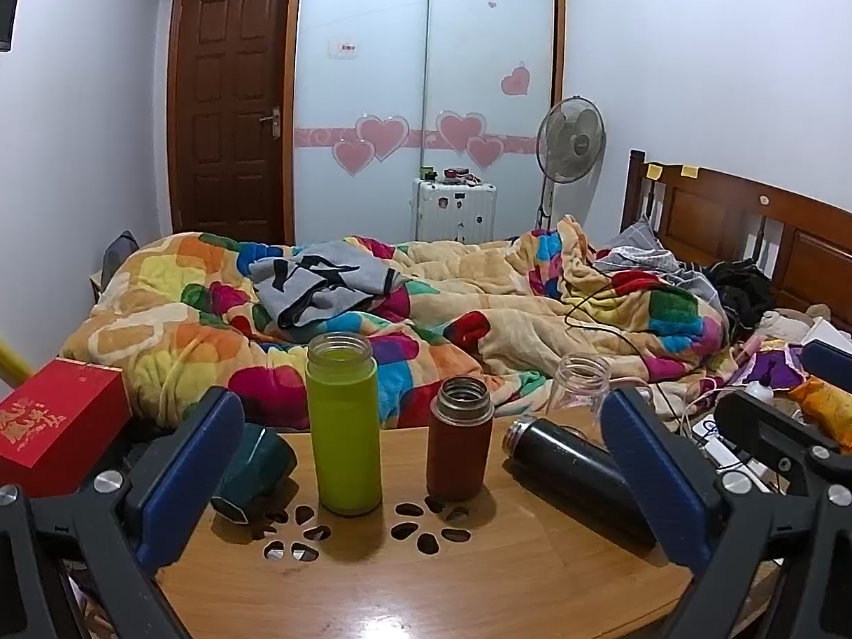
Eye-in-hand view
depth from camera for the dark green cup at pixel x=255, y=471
14 inches
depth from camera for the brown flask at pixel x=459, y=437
15 inches
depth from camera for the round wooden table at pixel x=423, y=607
11 inches
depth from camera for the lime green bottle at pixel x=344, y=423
13 inches
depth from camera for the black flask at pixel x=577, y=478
15 inches
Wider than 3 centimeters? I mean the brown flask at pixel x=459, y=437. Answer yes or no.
Yes
